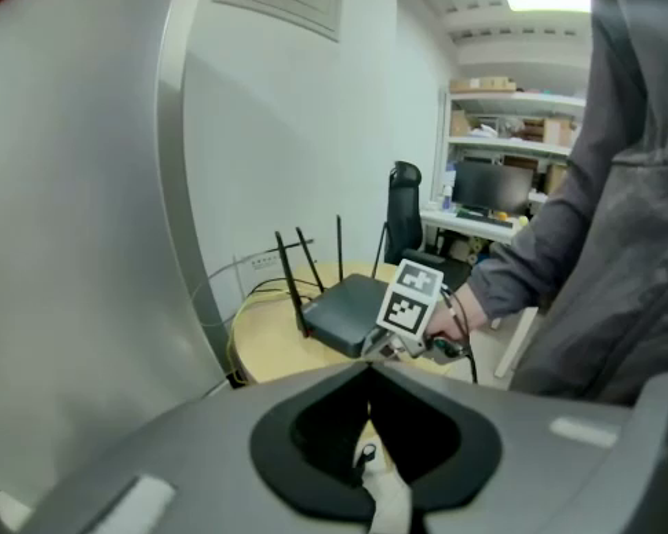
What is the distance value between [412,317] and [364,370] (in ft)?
0.584

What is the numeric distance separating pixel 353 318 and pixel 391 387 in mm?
351

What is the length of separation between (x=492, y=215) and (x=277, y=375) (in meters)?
1.839

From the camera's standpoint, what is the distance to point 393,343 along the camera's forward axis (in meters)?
0.297

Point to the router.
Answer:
(349, 308)

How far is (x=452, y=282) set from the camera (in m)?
1.110

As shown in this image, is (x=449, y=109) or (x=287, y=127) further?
(x=449, y=109)

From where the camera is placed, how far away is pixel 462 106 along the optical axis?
1.518 meters

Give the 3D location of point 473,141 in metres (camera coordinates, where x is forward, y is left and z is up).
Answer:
(1.418, -1.190, 1.134)

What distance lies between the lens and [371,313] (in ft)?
1.451

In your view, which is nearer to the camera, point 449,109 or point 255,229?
point 255,229

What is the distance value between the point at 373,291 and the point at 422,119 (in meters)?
1.515

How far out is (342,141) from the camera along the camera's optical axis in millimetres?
781

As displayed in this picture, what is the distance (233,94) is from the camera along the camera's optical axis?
18.50 inches

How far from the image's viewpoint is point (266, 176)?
0.632 m

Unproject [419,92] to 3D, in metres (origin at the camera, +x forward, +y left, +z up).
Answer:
(1.145, -0.565, 1.256)

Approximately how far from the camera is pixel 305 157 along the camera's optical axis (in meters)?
0.698

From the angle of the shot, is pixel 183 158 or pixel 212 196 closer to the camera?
pixel 183 158
